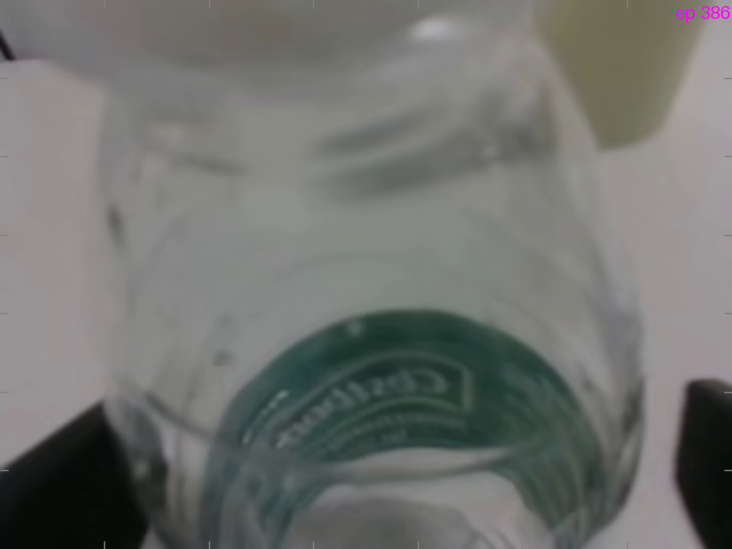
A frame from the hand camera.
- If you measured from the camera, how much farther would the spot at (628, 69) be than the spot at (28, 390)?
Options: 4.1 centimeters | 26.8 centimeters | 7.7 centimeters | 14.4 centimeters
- 7.7 centimeters
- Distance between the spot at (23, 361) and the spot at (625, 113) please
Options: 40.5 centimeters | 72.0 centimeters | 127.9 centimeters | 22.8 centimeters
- 22.8 centimeters
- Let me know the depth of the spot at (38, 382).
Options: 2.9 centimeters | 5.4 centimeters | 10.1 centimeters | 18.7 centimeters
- 18.7 centimeters
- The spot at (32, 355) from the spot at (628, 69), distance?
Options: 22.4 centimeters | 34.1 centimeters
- 22.4 centimeters
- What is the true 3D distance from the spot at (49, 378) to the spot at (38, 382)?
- 0.3 centimeters
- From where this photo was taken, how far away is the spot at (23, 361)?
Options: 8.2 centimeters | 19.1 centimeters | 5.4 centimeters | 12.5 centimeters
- 19.1 centimeters
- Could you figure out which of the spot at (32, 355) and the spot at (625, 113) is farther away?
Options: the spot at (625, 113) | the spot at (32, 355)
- the spot at (625, 113)
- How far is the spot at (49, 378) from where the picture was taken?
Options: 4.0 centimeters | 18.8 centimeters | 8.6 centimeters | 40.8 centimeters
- 18.8 centimeters
